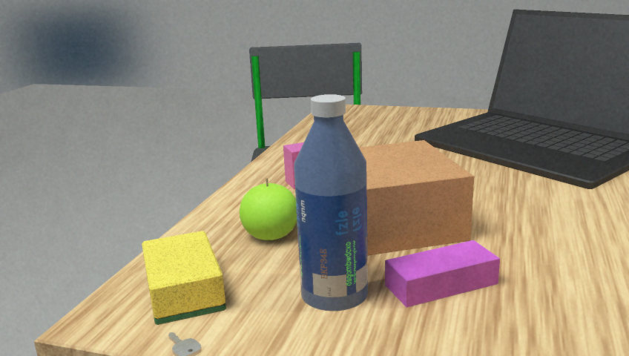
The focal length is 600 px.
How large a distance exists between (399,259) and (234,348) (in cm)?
18.1

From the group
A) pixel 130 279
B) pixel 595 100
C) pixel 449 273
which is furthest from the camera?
pixel 595 100

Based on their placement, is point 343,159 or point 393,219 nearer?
point 343,159

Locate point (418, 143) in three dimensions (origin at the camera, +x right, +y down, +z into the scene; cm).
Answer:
(13.3, -4.4, 76.8)

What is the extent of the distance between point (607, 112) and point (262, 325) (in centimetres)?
72.9

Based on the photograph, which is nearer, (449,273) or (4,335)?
(449,273)

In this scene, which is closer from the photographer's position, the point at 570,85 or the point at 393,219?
the point at 393,219

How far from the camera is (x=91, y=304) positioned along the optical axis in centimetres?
58.8

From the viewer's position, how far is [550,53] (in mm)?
1066

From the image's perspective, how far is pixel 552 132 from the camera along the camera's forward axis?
1.012 metres

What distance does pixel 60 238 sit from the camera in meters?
2.746

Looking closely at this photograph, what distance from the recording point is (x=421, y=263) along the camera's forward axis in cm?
57.6

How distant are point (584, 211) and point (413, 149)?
0.223 meters

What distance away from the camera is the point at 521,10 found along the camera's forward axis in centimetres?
111.4

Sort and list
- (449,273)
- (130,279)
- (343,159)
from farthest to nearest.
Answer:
(130,279) > (449,273) > (343,159)

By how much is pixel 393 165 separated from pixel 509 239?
154 mm

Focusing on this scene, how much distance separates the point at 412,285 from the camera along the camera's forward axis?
0.554 meters

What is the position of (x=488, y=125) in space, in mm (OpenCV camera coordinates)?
(307, -92, 1064)

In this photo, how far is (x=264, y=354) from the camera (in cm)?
50.3

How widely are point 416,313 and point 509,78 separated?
27.78 inches

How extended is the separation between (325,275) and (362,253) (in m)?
0.039

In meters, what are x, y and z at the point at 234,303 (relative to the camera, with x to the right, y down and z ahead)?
(-0.077, 0.121, 0.579)

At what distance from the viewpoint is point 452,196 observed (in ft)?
2.153
